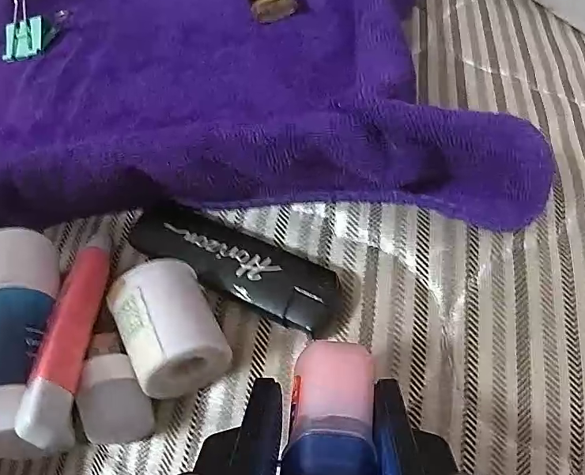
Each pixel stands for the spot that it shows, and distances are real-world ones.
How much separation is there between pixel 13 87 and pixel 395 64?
24.7cm

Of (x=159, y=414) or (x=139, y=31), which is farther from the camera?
(x=139, y=31)

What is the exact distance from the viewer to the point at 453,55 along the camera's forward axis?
0.661 feet

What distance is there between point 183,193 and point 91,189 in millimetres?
35

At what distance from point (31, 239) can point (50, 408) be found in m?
0.070

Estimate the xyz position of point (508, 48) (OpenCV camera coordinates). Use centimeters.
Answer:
(9.8, -9.0, 19.8)

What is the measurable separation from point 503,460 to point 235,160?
118 mm

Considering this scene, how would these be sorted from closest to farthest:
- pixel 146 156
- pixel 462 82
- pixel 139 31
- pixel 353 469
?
pixel 353 469, pixel 146 156, pixel 462 82, pixel 139 31

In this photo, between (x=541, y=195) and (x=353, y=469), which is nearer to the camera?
(x=353, y=469)

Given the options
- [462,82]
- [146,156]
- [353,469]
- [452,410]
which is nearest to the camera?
[353,469]

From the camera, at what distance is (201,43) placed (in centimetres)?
23.4

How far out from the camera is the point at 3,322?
5.25 inches

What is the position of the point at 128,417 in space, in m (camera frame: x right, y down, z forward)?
(-0.049, 0.052, 0.130)

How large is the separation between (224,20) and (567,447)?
0.808 feet

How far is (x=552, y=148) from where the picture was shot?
16.3 cm

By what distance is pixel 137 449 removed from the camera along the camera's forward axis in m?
0.136

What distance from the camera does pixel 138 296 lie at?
0.133 metres

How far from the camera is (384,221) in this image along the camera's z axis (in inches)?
6.26

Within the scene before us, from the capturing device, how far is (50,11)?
1.007ft

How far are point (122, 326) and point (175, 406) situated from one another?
3.1 centimetres

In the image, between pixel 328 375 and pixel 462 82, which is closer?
pixel 328 375

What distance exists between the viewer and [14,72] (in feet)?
0.909

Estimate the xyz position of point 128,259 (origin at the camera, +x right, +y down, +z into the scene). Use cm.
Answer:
(-6.2, 0.8, 17.6)
